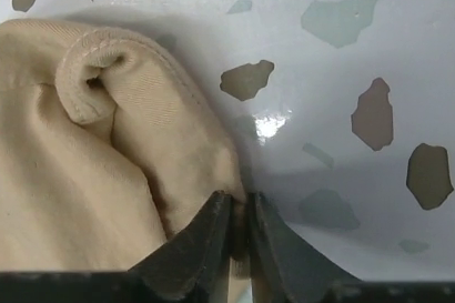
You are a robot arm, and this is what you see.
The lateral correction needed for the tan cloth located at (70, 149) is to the left.
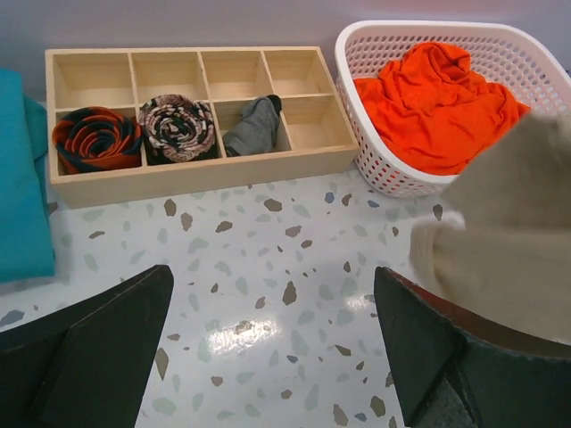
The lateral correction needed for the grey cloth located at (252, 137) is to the left.
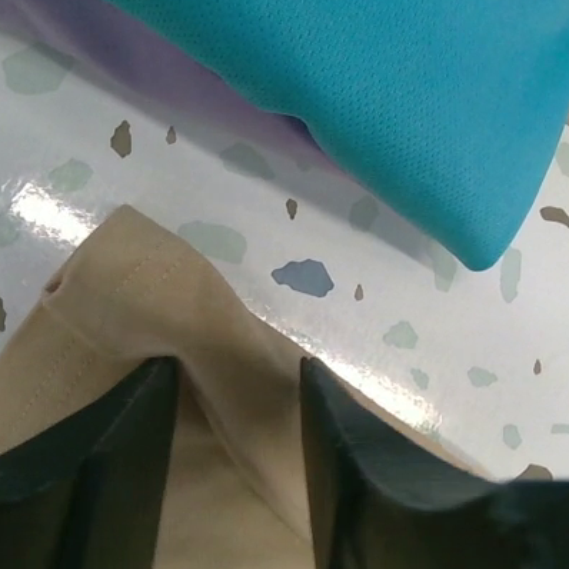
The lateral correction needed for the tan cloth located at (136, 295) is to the left.
